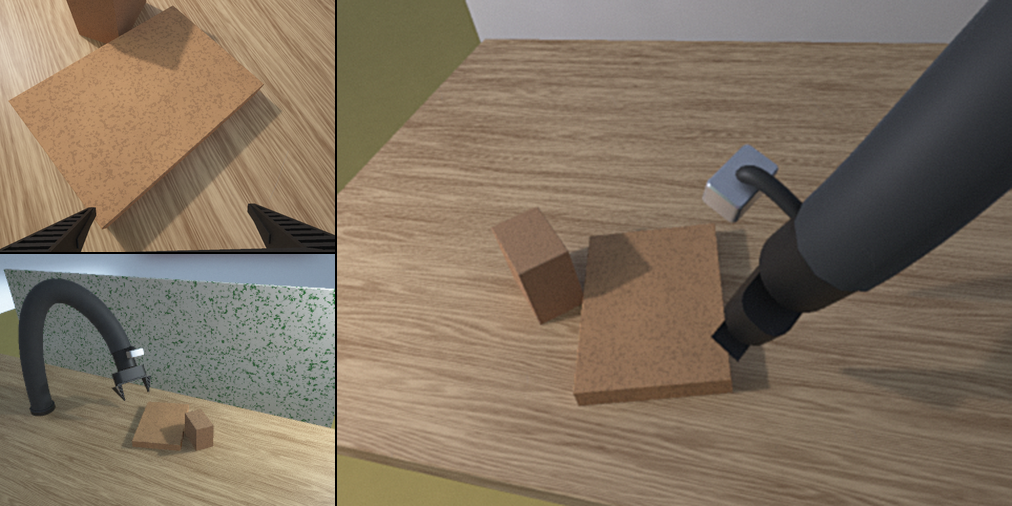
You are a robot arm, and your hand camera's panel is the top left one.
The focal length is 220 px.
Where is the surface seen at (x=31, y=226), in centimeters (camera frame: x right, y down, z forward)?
(-12.1, 9.0, 19.4)

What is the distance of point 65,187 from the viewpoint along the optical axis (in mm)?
209

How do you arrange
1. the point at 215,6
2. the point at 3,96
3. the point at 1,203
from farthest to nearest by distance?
1. the point at 215,6
2. the point at 3,96
3. the point at 1,203

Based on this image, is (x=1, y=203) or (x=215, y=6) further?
(x=215, y=6)

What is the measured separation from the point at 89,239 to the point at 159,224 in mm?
64

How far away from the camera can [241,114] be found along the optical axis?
0.255m

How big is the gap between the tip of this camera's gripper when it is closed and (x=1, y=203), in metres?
0.168

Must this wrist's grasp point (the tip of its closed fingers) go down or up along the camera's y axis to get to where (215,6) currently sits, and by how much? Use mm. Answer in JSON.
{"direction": "up", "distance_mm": 228}

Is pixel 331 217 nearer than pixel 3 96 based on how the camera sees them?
Yes

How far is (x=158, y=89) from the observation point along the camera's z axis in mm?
230

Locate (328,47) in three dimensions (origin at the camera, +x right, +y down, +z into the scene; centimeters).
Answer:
(22.9, -11.1, 30.8)

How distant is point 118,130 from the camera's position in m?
0.209

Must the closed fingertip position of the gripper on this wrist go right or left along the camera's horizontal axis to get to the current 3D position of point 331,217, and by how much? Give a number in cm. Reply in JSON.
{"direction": "right", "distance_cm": 16.2}

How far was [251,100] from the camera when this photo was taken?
26.4 centimetres

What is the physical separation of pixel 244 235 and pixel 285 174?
0.079 m

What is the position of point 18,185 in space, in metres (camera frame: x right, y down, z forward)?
(-0.142, 0.056, 0.206)

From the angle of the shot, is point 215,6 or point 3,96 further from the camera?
point 215,6

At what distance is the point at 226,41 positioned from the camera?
0.973ft

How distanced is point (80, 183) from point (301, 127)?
0.812 feet

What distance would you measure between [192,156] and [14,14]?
29.2cm

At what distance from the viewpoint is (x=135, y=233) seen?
0.199m

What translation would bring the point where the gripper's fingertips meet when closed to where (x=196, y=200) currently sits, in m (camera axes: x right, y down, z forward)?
(0.026, 0.021, 0.077)

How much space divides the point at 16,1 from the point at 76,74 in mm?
168

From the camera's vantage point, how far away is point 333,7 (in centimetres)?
34.2

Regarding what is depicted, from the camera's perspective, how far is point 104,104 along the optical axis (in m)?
0.218

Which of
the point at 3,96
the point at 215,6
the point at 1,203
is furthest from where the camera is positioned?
the point at 215,6

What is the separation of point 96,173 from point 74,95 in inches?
3.30
